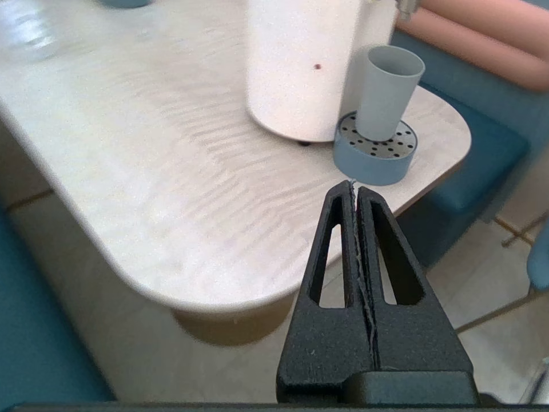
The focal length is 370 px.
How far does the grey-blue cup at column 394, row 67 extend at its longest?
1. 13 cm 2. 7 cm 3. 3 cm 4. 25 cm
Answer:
1
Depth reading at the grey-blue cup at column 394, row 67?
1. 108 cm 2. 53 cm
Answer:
2
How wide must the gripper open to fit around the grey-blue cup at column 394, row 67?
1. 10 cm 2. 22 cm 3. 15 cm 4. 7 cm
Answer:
4
